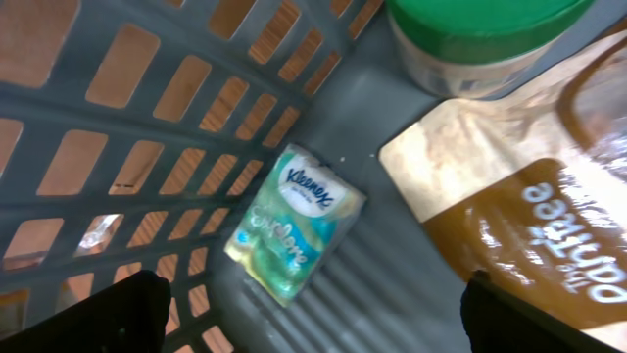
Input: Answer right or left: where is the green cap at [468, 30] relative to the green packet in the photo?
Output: Right.
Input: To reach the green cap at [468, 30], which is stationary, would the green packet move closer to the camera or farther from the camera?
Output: Closer.
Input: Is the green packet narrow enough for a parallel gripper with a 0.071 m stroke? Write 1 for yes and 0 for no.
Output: 1
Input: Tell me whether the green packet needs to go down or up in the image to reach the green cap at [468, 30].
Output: Up.
